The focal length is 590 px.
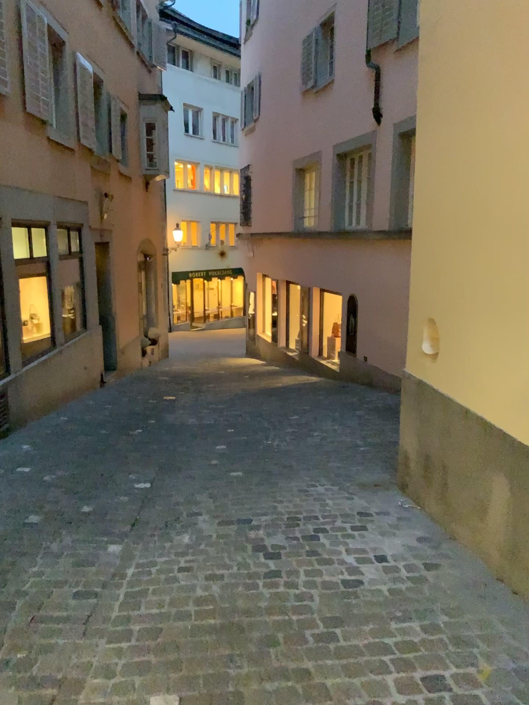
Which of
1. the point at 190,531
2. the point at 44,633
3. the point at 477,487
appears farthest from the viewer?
the point at 190,531

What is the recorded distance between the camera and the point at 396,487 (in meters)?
4.25

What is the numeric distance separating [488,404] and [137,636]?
1964mm

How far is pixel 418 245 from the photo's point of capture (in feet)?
12.1

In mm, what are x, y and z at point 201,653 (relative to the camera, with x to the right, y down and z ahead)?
(-246, 1216, 2311)

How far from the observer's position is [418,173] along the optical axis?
12.0 ft

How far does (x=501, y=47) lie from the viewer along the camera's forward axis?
2.72 metres

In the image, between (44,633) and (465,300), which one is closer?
(44,633)

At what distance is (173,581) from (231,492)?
4.53ft

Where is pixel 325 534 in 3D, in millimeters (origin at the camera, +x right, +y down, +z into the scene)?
(362, 1111, 3432)

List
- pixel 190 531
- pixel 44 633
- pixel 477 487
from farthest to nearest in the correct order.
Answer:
pixel 190 531 > pixel 477 487 > pixel 44 633

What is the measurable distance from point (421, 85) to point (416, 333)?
1.53 meters

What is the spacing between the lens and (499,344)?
112 inches

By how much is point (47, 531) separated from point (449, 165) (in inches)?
126

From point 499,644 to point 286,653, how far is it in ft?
2.73

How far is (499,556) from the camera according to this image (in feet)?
9.34

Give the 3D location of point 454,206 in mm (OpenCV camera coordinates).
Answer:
(1077, -779, 3299)

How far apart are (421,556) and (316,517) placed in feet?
2.55

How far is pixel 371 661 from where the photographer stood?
222cm

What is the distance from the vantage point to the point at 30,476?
4.57m

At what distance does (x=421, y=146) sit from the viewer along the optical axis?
3617 millimetres

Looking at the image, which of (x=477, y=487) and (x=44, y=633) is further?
(x=477, y=487)
